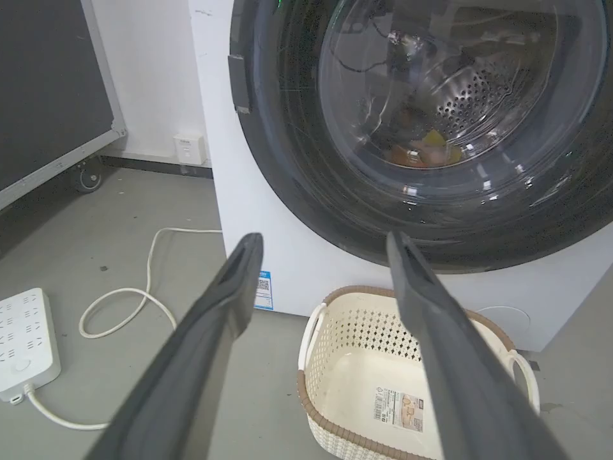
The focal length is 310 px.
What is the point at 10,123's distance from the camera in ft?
2.480

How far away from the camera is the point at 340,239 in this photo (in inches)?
17.74

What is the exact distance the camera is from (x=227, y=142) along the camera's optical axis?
44.0 centimetres

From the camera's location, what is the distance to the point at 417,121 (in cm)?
40.7

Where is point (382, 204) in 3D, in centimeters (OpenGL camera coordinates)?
(10.6, 3.5, -42.7)

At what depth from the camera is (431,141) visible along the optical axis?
41.6 centimetres

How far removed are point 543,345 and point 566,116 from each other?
0.436m

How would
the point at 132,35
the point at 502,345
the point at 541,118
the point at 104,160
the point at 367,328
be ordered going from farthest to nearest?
1. the point at 104,160
2. the point at 132,35
3. the point at 367,328
4. the point at 502,345
5. the point at 541,118

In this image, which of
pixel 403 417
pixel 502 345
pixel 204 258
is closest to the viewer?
pixel 502 345

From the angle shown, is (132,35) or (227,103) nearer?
(227,103)

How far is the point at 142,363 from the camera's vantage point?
0.602 m

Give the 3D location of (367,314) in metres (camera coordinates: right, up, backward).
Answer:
(0.110, -0.152, -0.559)

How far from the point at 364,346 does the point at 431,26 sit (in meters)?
0.526

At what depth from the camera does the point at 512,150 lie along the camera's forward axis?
1.285 feet

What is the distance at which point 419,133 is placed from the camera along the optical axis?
415 mm

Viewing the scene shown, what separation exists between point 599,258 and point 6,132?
1222mm

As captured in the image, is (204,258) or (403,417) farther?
(204,258)

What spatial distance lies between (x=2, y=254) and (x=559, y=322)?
129.4 centimetres

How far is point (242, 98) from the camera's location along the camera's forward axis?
36.5 centimetres

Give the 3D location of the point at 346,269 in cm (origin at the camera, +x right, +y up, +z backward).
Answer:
(6.9, -7.0, -53.7)

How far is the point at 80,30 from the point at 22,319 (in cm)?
78.6

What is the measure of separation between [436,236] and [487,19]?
0.260 metres

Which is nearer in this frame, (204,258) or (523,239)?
(523,239)
